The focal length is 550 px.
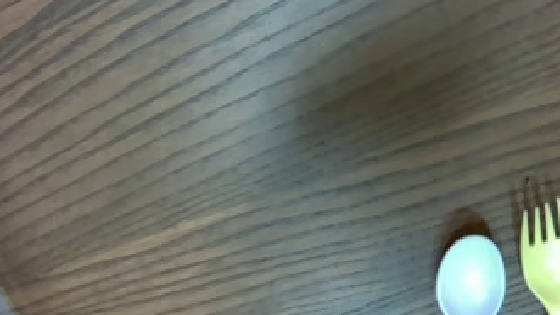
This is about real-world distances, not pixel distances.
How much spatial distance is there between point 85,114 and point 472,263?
19.5 centimetres

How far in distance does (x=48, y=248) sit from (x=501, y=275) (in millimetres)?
228

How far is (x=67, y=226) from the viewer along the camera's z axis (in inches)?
11.25

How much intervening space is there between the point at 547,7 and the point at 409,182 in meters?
0.09

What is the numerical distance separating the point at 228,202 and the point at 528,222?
0.469 feet

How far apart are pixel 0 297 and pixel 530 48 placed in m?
0.29

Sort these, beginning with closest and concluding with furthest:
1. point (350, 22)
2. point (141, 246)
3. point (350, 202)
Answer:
point (350, 22)
point (350, 202)
point (141, 246)

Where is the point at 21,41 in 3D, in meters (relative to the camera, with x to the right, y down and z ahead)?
(-0.117, -0.052, 0.262)

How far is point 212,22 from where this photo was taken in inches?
9.72

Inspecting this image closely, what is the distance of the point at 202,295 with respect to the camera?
286 millimetres

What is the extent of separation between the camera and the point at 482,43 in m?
0.23

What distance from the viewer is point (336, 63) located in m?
0.24

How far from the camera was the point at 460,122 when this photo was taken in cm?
24.3

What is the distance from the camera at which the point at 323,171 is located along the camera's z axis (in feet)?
0.85

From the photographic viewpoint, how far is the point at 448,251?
252mm

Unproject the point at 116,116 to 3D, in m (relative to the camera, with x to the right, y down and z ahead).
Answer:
(-0.076, -0.019, 0.265)

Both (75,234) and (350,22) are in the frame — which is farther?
(75,234)

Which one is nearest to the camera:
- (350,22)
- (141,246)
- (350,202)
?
(350,22)

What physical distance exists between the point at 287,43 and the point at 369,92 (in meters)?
0.04

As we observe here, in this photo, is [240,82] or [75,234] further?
[75,234]

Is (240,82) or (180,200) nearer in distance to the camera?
(240,82)

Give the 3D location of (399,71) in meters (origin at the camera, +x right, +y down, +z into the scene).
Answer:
(0.053, -0.037, 0.241)

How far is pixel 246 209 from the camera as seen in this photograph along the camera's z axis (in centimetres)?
26.9
